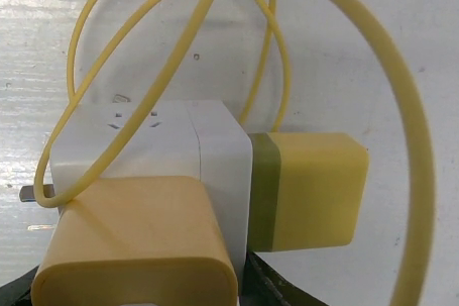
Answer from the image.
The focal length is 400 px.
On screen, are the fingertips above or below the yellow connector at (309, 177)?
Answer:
Below.
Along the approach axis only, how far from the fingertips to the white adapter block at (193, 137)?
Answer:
0.9 inches.
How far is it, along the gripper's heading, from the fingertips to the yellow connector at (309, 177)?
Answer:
0.8 inches.
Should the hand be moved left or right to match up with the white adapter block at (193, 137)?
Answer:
Right.
